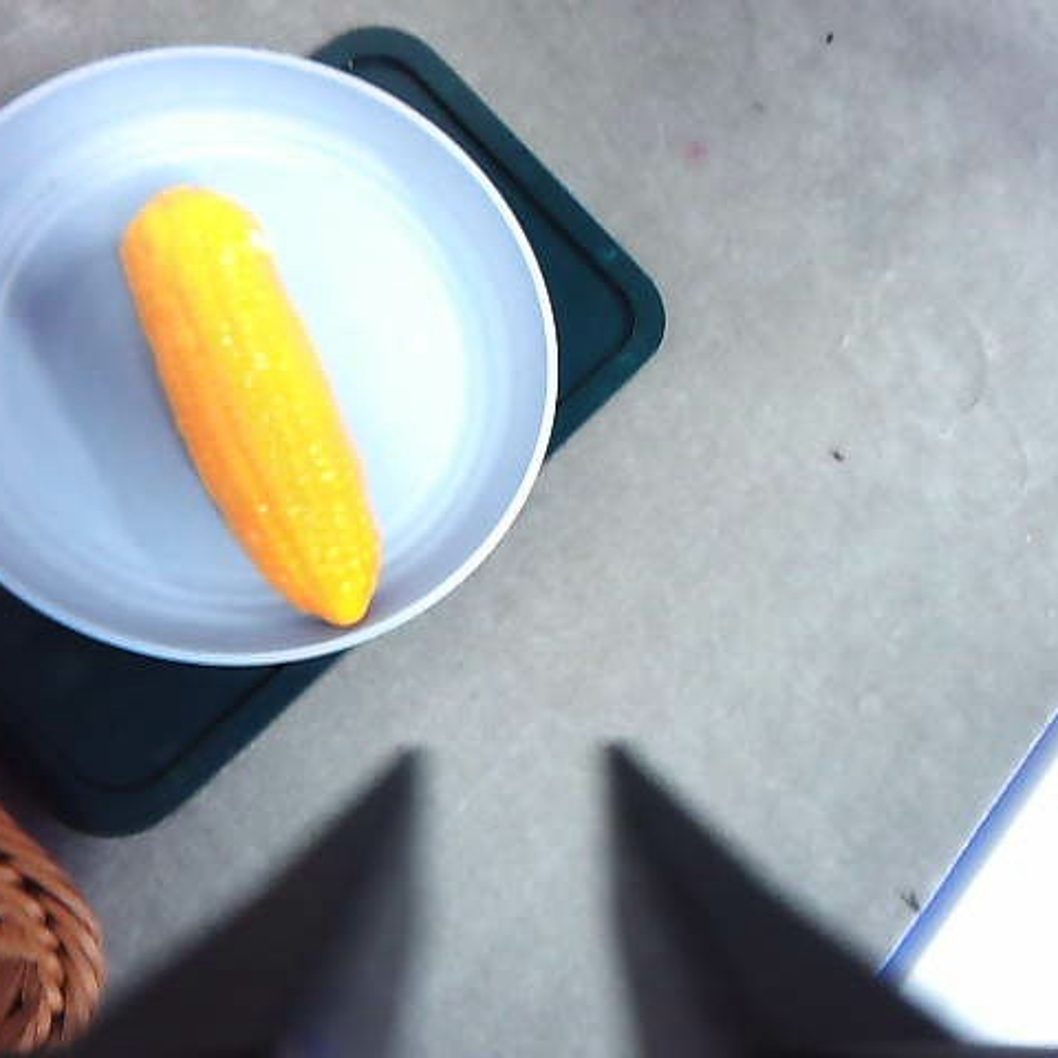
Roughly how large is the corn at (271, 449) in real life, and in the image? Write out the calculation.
Real span ≈ 13.8 cm
Edge pixels: (167, 190), (341, 623)
Span in the image = √((341 − 167)² + (623 − 190)²) = 467 px
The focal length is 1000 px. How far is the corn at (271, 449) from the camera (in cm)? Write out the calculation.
Distance from the camera = focal length × real span / span in the image = 1000 × 13.8 / 467 = 29.6 cm
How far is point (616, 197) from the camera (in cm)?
39.0
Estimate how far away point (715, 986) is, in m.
0.07
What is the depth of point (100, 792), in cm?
29.4
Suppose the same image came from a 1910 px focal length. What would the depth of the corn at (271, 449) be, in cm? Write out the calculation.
Distance from the camera = focal length × real span / span in the image = 1910 × 13.8 / 467 = 56.4 cm
